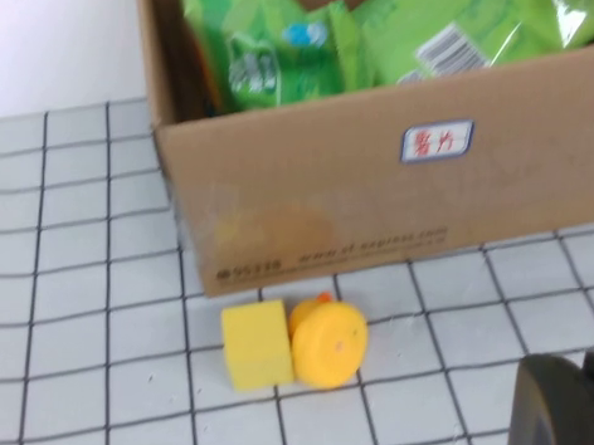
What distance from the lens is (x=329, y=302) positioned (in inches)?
16.78

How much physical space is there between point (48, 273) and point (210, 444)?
17.1cm

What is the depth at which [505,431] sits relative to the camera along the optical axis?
0.413 m

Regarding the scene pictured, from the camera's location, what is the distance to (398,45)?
461 millimetres

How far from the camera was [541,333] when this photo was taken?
0.451 metres

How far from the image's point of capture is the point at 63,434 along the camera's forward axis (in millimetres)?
428

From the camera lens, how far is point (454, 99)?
382 mm

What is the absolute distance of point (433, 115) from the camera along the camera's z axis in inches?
15.19

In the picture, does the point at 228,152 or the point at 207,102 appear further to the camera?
the point at 207,102

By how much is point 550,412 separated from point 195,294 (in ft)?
1.322

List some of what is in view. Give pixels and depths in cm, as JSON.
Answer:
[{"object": "yellow toy", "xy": [326, 341], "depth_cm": 41.5}]

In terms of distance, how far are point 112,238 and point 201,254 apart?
0.112 m

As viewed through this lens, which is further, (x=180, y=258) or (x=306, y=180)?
(x=180, y=258)

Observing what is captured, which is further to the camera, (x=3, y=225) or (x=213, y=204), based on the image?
(x=3, y=225)

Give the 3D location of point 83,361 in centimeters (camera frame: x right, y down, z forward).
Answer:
(-12.9, 8.4, 45.9)

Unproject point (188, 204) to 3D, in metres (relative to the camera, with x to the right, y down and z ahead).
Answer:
(-0.057, -0.010, 0.398)

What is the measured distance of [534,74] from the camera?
0.382 meters

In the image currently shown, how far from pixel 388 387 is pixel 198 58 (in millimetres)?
228
